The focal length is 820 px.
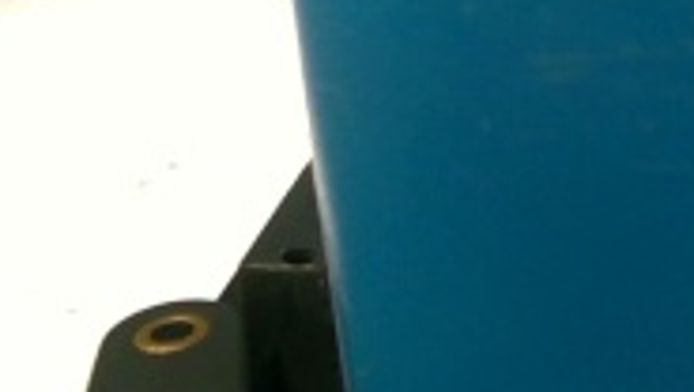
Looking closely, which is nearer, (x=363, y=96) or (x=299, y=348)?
(x=363, y=96)

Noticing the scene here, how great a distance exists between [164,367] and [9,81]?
0.277 meters

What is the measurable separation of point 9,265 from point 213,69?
0.111 metres

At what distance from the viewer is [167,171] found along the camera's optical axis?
0.260 metres

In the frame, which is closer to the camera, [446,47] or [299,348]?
[446,47]

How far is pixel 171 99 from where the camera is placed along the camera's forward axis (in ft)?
0.980

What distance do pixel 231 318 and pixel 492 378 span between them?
31 millimetres

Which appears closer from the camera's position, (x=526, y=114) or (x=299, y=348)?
(x=526, y=114)

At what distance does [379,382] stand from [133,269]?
6.57 inches

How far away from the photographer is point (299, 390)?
3.30 inches

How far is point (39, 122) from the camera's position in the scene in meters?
0.295

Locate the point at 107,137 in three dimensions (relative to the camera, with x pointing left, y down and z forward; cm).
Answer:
(7.4, -1.9, 28.1)

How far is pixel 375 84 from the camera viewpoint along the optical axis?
49 mm

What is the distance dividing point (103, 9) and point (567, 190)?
1.185 ft

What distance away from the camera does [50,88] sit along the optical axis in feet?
1.037

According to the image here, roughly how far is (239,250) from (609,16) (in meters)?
0.188

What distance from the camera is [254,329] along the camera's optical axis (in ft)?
0.275

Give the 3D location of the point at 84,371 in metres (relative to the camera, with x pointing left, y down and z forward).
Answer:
(0.054, 0.037, 0.195)

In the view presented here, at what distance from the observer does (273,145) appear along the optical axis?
265 millimetres

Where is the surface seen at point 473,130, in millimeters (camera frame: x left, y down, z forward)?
(-7, -4, 47)

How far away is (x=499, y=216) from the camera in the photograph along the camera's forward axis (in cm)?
5.0
